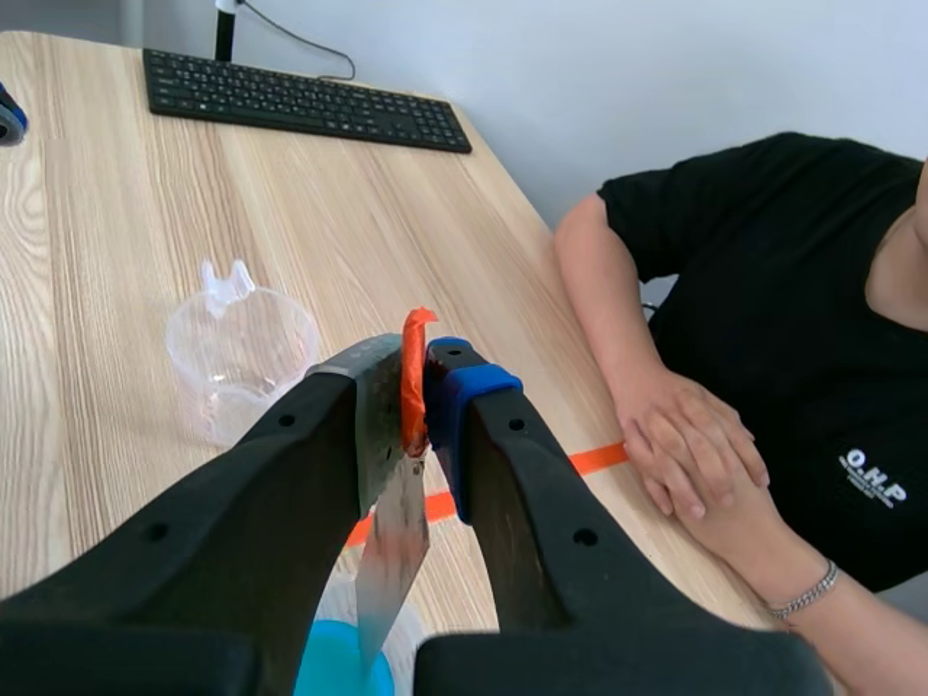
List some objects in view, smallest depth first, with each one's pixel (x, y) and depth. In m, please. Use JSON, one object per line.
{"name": "blue round object", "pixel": [331, 661], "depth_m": 0.320}
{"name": "clear plastic cup", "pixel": [331, 656], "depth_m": 0.321}
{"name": "clear plastic cup", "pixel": [234, 347], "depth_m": 0.432}
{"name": "orange tape strip", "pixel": [438, 506], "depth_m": 0.439}
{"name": "silver chain bracelet", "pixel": [827, 583], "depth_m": 0.465}
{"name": "black keyboard", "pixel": [181, 86], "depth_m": 0.651}

